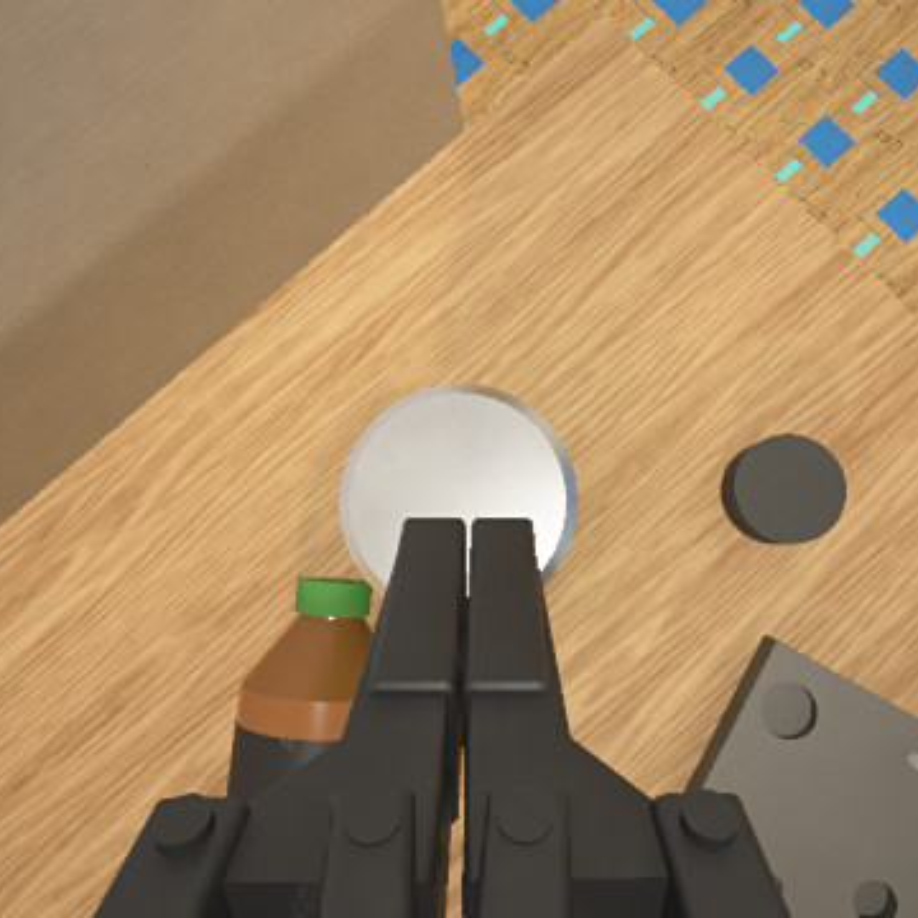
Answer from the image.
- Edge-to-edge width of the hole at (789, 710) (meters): 0.023 meters
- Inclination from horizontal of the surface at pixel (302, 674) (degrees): 36 degrees
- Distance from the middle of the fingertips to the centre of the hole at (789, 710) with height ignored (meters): 0.129 meters
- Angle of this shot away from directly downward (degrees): 10 degrees
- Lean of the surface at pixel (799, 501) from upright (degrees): 90 degrees
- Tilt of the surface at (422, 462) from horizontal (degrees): 0 degrees
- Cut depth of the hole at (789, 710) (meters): 0.007 meters
